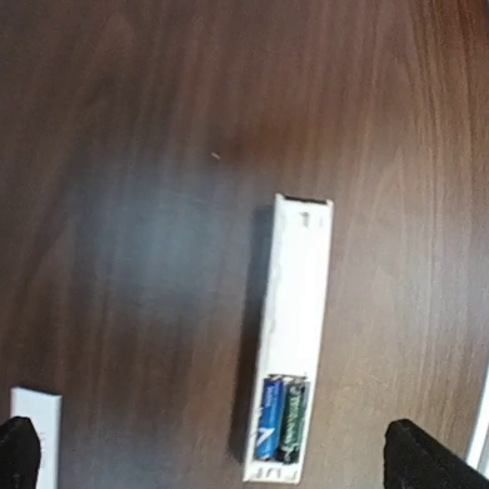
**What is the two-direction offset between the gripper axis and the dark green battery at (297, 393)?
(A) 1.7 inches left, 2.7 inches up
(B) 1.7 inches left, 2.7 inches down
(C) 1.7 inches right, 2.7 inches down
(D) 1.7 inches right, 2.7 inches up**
(C)

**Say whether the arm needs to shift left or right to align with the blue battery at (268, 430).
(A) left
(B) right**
(B)

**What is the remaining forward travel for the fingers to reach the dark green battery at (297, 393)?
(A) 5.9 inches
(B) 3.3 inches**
(B)

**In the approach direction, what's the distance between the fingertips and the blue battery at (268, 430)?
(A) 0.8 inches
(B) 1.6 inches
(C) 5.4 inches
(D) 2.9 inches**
(D)

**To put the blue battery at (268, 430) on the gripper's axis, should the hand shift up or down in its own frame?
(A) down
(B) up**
(A)

